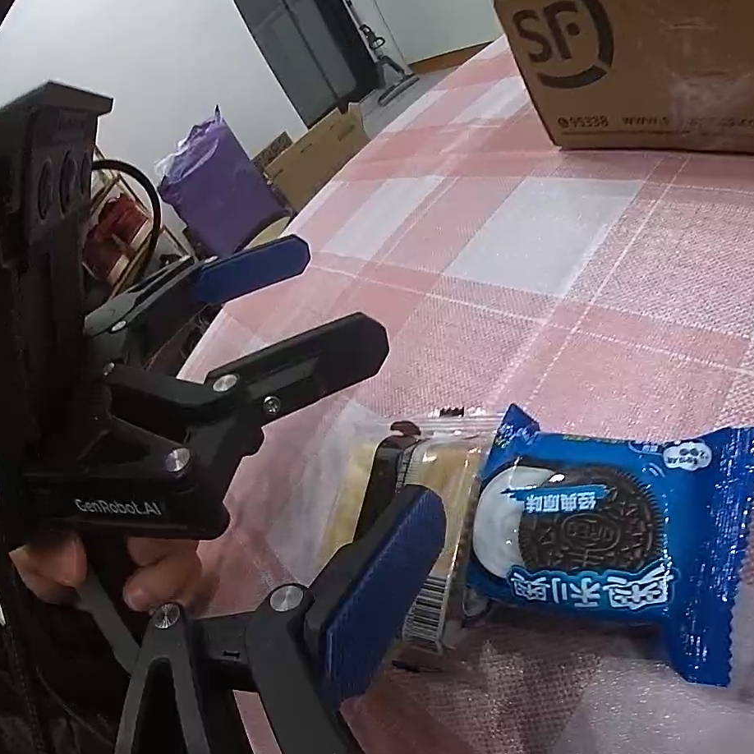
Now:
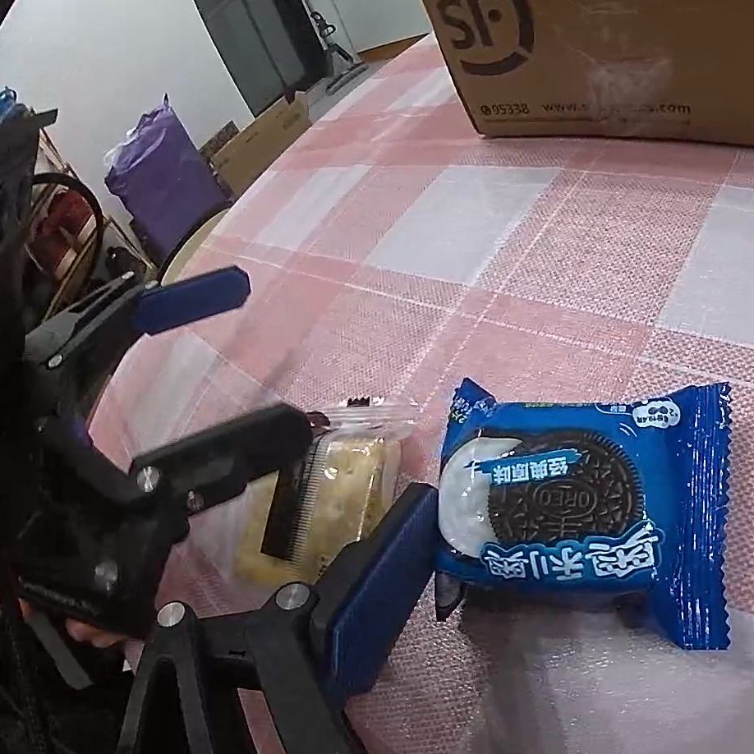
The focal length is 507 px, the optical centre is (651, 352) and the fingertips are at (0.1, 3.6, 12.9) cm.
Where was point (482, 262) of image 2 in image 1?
[571, 274]
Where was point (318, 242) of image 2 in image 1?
[393, 252]
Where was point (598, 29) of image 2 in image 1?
[679, 43]
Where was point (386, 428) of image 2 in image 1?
[483, 438]
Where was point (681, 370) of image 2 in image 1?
out of view
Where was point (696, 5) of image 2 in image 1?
out of view
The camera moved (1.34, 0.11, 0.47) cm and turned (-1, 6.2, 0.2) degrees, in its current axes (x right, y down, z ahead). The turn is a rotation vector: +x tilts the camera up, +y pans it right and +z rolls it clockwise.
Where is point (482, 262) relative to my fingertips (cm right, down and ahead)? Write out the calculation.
Same point in image 1: (571, 274)
Lens distortion: too large to triangulate
Depth ~ 19.1 cm
Right of the camera ~ -6.7 cm
Down from the camera ~ -3.6 cm
Offset = (right, down, depth) - fingertips = (-6.7, -3.6, 19.1) - (0.1, 3.6, 12.9) = (-6.8, -7.2, 6.2) cm
Is that point where the fingertips would close? no
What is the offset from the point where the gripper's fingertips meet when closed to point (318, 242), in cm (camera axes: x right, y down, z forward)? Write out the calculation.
Same point in image 1: (393, 252)
Lens distortion: too large to triangulate
Depth ~ 23.5 cm
Right of the camera ~ -18.8 cm
Down from the camera ~ -6.2 cm
Offset = (right, down, depth) - fingertips = (-18.8, -6.2, 23.5) - (0.1, 3.6, 12.9) = (-18.9, -9.8, 10.6) cm
Is that point where the fingertips would close? no
